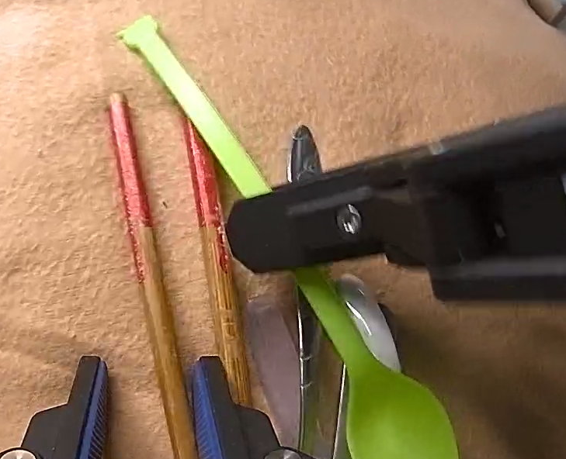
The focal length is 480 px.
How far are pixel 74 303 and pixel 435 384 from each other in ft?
0.367

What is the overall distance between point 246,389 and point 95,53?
4.63 inches

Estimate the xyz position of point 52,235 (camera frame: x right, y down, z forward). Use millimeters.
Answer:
(-63, 1, 120)

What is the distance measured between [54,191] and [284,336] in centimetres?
7.8

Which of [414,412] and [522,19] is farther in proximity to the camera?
[522,19]

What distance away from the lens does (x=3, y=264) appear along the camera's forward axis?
0.113 meters

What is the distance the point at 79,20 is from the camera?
0.149m

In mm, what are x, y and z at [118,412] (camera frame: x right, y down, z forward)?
(-40, 47, 111)

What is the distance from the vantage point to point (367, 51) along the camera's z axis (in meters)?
0.181

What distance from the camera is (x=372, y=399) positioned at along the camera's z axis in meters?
0.115

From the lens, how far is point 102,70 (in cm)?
14.4

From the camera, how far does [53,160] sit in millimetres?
128

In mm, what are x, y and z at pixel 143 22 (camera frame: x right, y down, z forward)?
(-45, -73, 152)

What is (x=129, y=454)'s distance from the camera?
0.108 m

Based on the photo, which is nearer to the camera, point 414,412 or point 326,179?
point 326,179

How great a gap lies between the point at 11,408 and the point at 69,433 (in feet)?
0.112

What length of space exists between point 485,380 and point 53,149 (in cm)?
15.8

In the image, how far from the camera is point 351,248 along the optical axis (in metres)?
0.090

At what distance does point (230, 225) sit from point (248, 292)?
0.026 metres

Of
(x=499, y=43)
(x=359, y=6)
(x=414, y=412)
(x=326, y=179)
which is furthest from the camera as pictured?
(x=499, y=43)

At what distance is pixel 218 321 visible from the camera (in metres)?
0.126

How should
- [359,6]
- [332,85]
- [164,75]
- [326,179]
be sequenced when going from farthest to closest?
[359,6]
[332,85]
[164,75]
[326,179]

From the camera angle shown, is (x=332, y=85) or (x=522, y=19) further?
(x=522, y=19)
